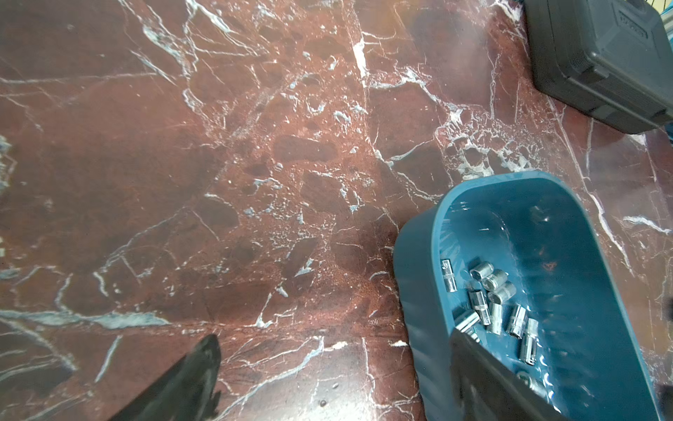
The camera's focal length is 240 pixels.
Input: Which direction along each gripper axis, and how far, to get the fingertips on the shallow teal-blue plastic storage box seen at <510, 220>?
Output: Right 176mm, down 28mm, forward 146mm
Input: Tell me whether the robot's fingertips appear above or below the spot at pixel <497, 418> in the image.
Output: Above
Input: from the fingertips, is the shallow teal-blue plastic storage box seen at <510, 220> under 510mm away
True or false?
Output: True
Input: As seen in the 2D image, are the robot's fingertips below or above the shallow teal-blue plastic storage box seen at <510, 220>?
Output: Below
